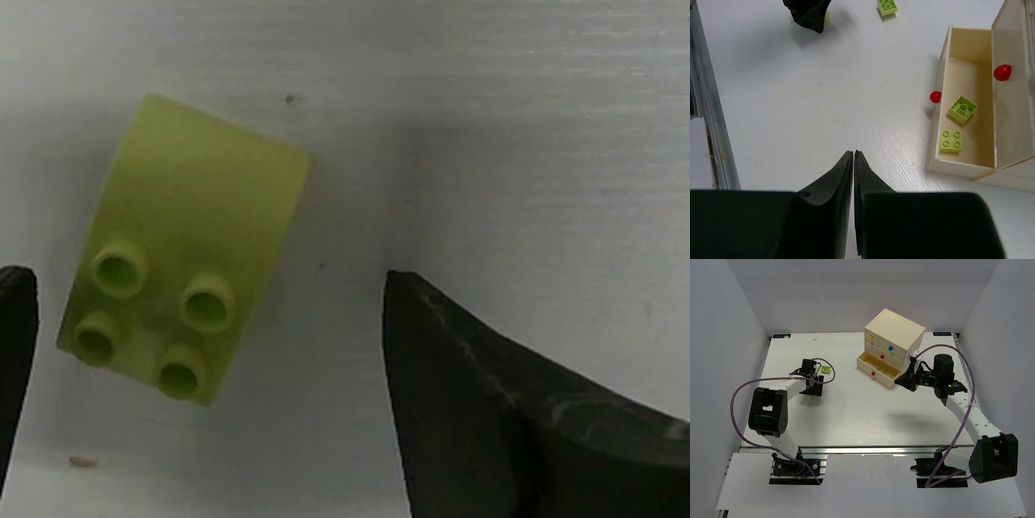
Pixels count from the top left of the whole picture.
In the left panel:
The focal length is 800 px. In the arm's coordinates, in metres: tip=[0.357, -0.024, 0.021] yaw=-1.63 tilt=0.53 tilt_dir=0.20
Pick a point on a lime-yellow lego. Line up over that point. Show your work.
Lime-yellow lego: pixel (189, 249)
Going straight down, the gripper lands at: (205, 287)
Error right in the picture ≈ 0.000 m
Error up in the picture ≈ 0.014 m
Picture right, in the arm's axes = (cos(yaw), sin(yaw)) = (cos(-1.63), sin(-1.63)) = (-0.059, -0.998)
Picture up, in the arm's axes = (-sin(yaw), cos(yaw)) = (0.998, -0.059)
Move = error right · picture right + error up · picture up = 0.000 · (-0.059, -0.998) + 0.014 · (0.998, -0.059) = (0.014, -0.001) m
New position = tip + move = (0.357, -0.024) + (0.014, -0.001) = (0.371, -0.025) m
Distance to move = √(0.014² + (-0.001)²) = 0.014 m
Lined up before moving (within 0.02 m)? 0.014 < 0.02, so yes
